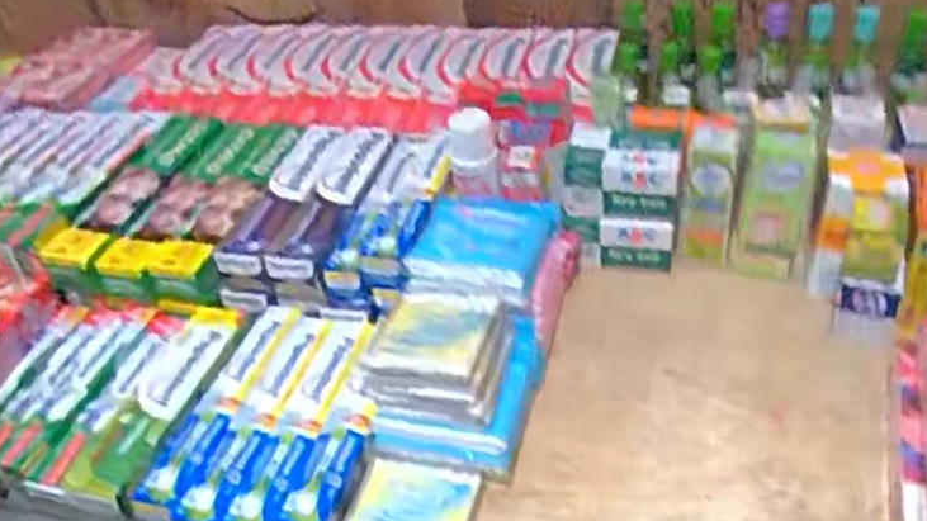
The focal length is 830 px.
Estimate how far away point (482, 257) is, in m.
0.613
